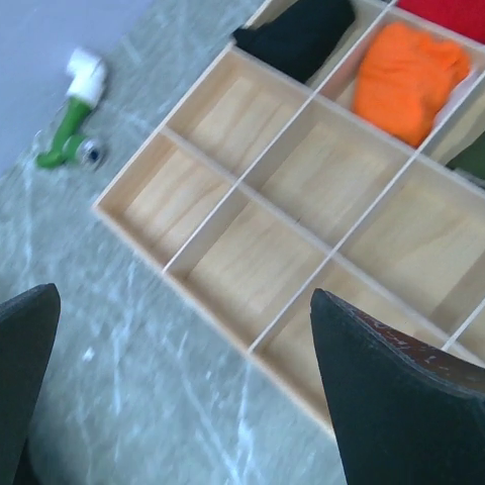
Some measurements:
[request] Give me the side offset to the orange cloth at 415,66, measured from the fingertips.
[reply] 19.5 cm right to line up with the orange cloth at 415,66.
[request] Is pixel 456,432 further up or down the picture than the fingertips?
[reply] Pixel 456,432 is further down in the picture.
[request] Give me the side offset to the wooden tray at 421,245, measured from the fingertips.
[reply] 20.3 cm right to line up with the wooden tray at 421,245.
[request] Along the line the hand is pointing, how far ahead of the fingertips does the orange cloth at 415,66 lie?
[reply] That'd be 29.0 cm.
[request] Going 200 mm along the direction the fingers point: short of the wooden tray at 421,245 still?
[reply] no
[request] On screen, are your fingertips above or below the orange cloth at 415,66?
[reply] In the photo, the fingertips are below the orange cloth at 415,66.
